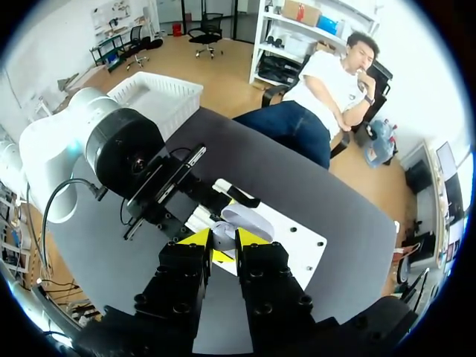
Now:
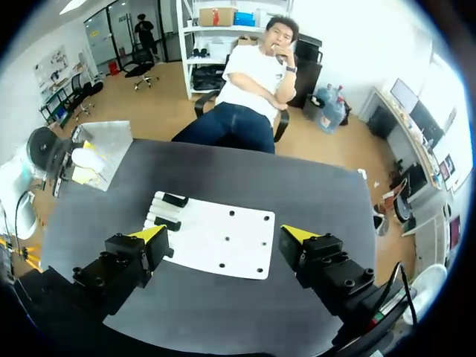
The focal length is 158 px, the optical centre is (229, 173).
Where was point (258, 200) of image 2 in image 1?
[318, 223]
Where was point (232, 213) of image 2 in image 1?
[294, 229]
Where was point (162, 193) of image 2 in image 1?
[228, 184]
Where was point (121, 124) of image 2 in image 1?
[193, 87]
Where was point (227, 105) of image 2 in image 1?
[298, 106]
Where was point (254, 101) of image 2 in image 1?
[323, 112]
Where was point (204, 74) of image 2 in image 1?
[273, 64]
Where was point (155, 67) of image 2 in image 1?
[222, 41]
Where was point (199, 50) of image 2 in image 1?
[274, 39]
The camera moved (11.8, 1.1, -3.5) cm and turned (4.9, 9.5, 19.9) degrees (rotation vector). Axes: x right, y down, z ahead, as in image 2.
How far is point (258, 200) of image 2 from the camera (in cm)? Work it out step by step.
Match in image 1: (318, 223)
Lens distortion: too large to triangulate
Depth by eye ~ 37.7 cm
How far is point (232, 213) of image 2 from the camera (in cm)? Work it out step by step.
Match in image 1: (294, 229)
Lens distortion: too large to triangulate
Depth by eye ~ 34.9 cm
